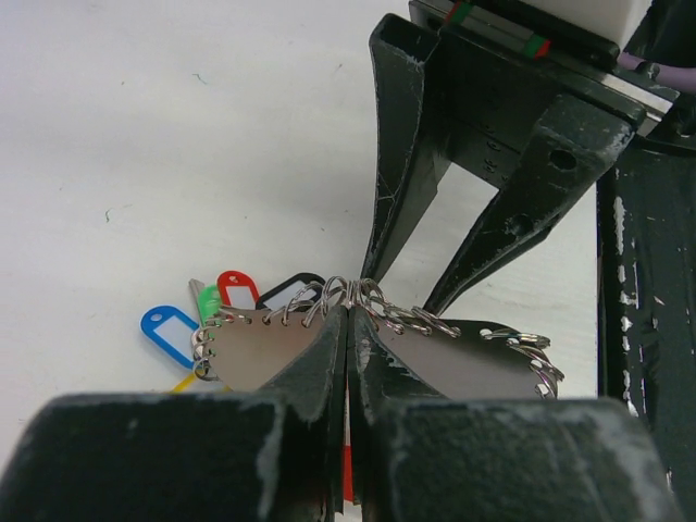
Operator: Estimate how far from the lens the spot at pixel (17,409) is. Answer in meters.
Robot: 0.211 m
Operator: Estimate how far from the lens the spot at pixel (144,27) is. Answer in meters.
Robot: 0.363 m
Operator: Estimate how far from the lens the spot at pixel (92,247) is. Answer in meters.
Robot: 0.258 m
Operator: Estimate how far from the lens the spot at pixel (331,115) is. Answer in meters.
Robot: 0.319 m
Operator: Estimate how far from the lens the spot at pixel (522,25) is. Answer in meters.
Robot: 0.121 m
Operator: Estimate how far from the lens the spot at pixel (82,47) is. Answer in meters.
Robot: 0.348 m
